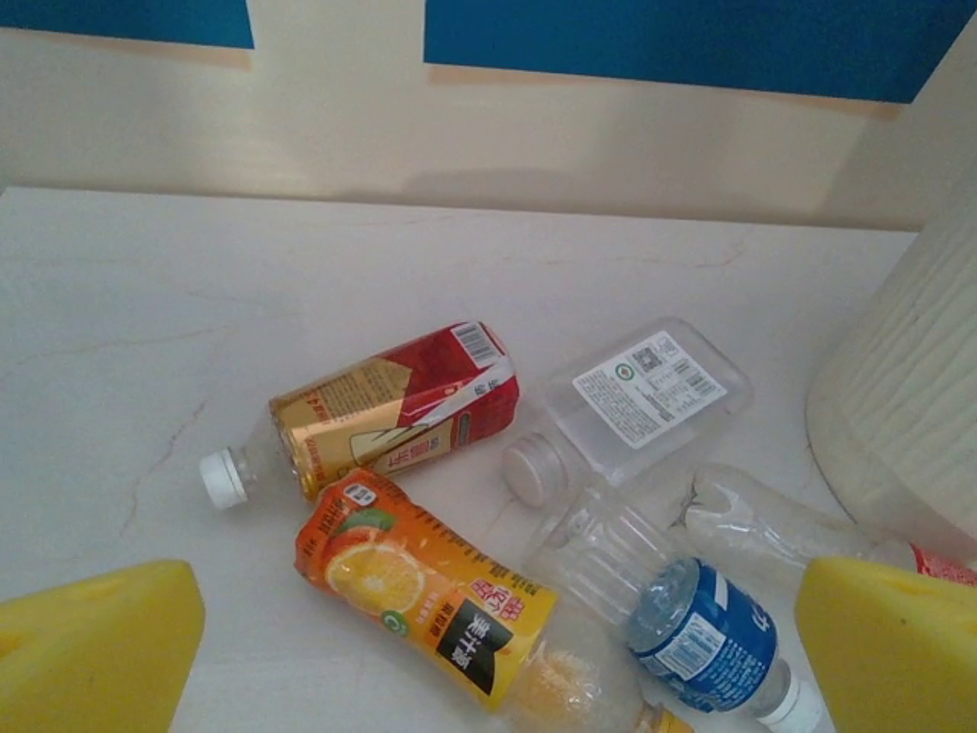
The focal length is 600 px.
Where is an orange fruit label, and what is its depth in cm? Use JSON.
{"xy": [420, 588], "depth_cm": 27.7}
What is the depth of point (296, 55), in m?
0.444
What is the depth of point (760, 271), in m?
0.544
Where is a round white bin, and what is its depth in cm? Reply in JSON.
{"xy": [916, 397], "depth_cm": 33.5}
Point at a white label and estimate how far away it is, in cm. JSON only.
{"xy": [641, 397], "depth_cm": 37.3}
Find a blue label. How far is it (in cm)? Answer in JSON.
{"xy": [696, 619], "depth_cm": 27.6}
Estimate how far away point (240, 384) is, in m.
0.405
